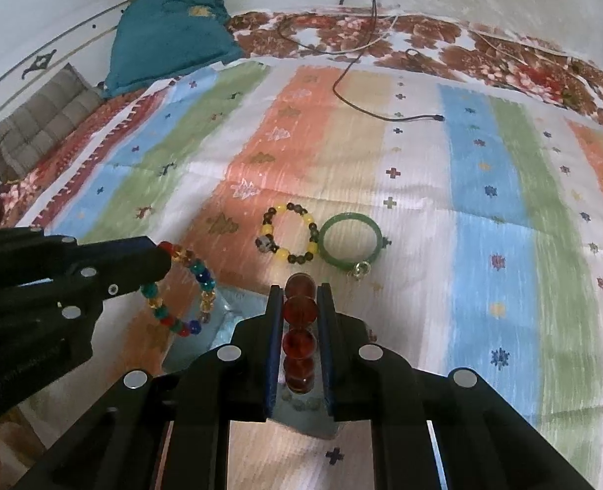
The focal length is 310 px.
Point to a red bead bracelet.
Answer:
[300, 330]

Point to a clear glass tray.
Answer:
[231, 310]

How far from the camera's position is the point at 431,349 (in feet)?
0.828

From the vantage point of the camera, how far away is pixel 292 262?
32.8 centimetres

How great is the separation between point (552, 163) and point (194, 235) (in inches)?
22.99

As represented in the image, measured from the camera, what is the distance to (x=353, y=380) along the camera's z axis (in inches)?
2.87

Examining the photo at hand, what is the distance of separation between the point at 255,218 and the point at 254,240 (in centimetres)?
3.3

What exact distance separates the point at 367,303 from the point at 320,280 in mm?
53

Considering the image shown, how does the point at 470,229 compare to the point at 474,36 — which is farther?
the point at 474,36

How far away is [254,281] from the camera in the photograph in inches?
12.45

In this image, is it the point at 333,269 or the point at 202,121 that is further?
the point at 202,121

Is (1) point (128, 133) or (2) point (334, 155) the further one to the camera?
(1) point (128, 133)

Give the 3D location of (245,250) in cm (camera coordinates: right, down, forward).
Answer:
(-6.3, 0.7, 33.8)

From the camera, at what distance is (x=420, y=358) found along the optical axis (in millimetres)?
249

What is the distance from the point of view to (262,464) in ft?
0.674

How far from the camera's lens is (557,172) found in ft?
1.218

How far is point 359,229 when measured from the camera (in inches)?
13.60

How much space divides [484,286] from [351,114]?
35.3 cm

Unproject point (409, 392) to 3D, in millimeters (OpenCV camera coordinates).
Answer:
(25, 35, 63)
